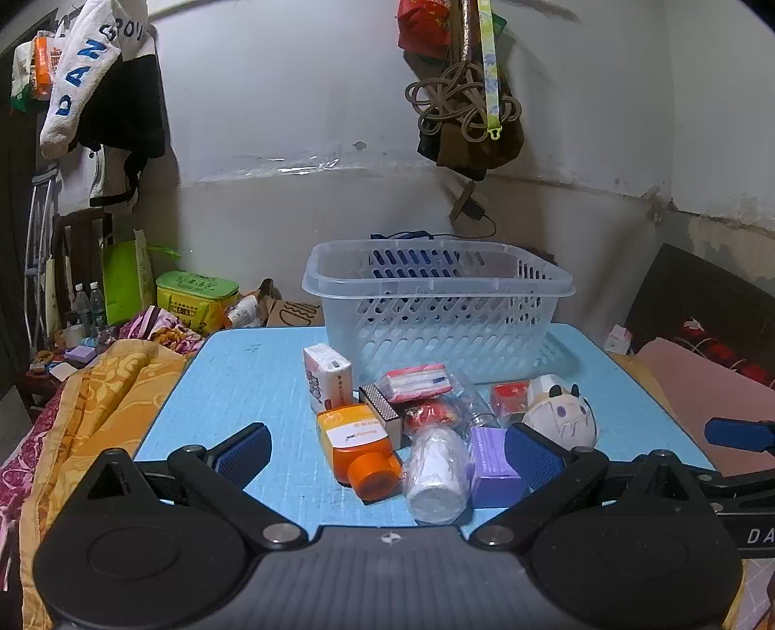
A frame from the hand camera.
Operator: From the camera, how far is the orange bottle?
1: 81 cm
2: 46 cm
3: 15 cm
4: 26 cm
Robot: 4: 26 cm
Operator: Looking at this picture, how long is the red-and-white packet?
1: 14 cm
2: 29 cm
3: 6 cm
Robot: 3: 6 cm
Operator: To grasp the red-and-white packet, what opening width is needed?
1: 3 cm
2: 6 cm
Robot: 1: 3 cm
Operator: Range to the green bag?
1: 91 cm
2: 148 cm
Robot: 1: 91 cm
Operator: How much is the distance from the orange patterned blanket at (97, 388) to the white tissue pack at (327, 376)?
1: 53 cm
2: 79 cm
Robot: 2: 79 cm
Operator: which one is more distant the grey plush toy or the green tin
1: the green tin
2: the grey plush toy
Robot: 1: the green tin
